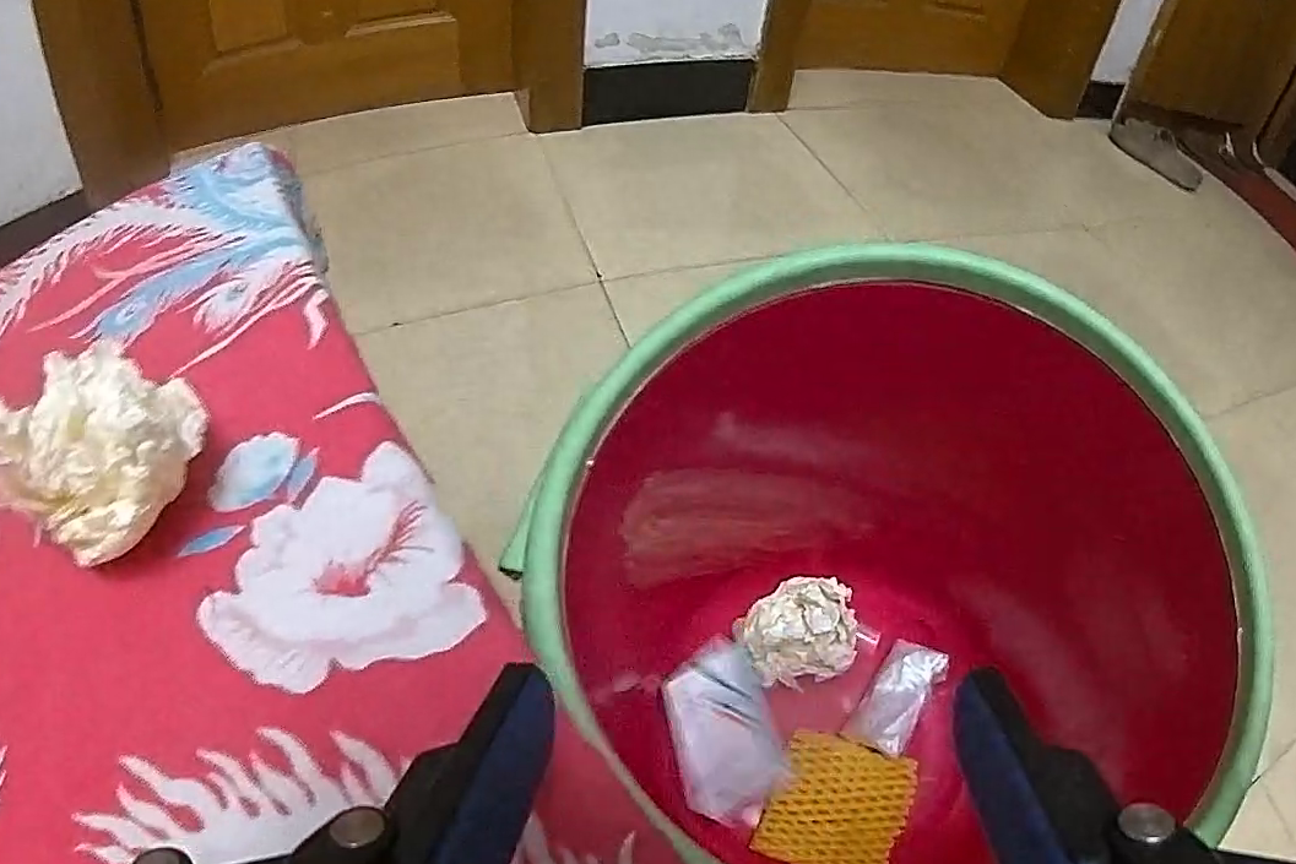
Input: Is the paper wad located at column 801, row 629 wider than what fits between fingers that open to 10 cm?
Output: No
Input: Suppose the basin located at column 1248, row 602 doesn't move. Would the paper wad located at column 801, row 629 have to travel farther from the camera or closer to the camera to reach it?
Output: Closer
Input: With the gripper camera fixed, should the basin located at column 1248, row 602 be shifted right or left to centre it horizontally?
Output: Left
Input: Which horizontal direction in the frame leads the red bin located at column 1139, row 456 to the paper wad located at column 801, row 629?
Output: Left
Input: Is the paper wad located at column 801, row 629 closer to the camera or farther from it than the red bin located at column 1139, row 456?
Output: Farther
